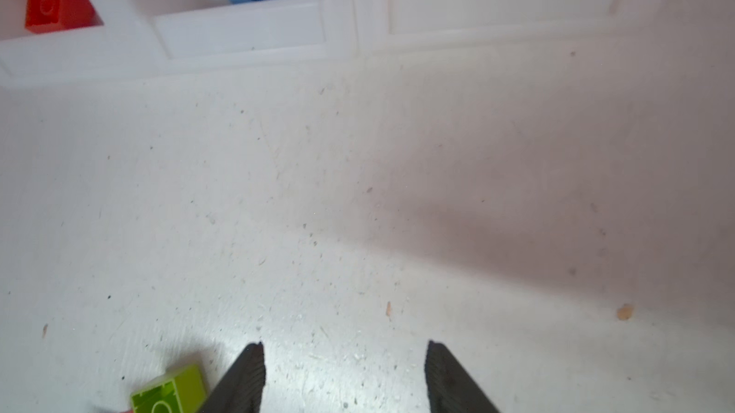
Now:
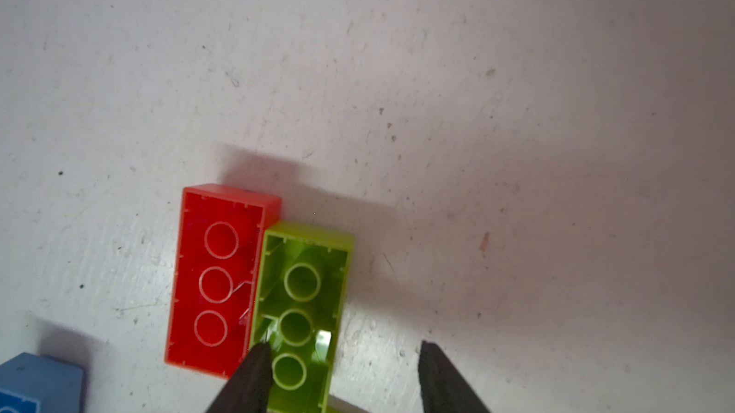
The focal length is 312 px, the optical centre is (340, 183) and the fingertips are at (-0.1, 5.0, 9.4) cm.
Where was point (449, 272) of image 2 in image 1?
[368, 335]
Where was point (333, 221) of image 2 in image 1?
[284, 307]
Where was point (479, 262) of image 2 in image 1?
[388, 325]
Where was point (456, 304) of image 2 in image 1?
[377, 360]
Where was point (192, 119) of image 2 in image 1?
[187, 249]
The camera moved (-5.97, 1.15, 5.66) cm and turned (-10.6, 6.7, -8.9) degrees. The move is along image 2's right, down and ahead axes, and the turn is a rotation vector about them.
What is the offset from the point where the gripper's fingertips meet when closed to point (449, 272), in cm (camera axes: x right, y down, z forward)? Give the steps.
Match in image 1: (368, 335)
Lens distortion: small
Corrected for the turn = (368, 335) rotated by (10.6, -6.7, 8.9) degrees = (313, 269)
Shift in x = 313 - 449 = -136 px
Pixels from centre = 313 - 340 = -27 px
Depth = (focal length · move right - pixels from centre · move ahead) / shift = (312 · (-5.97) - (-27) · 5.66) / (-136) = (-1862.64 - (-152.82)) / (-136) = -1709.82 / (-136) = 12.6 cm
Right of the camera ≈ 4.4 cm
Down from the camera ≈ 3.4 cm
From the fingertips = (right, down, depth) - fingertips = (4.4, 3.4, 12.6) - (-0.1, 5.0, 9.4) = (4.5, -1.6, 3.2) cm
Between the fingers? no
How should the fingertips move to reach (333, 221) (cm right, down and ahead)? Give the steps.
Match in image 1: (284, 307)
Lens distortion: small
Corrected for the turn = (284, 307) rotated by (10.6, -6.7, 8.9) degrees = (235, 234)
Shift in x = 235 - 333 = -98 px
Pixels from centre = 235 - 340 = -105 px
Depth = (focal length · move right - pixels from centre · move ahead) / shift = (312 · (-5.97) - (-105) · 5.66) / (-98) = (-1862.64 - (-594.3)) / (-98) = -1268.34 / (-98) = 12.9 cm
Right of the camera = (x - centre x) · depth / focal length = (333 - 340) · 12.9 / 312 = -0.3 cm
Down from the camera = (y - centre y) · depth / focal length = (221 - 183) · 12.9 / 312 = 1.6 cm
From the fingertips = (right, down, depth) - fingertips = (-0.3, 1.6, 12.9) - (-0.1, 5.0, 9.4) = (-0.2, -3.4, 3.5) cm
Between the fingers? no
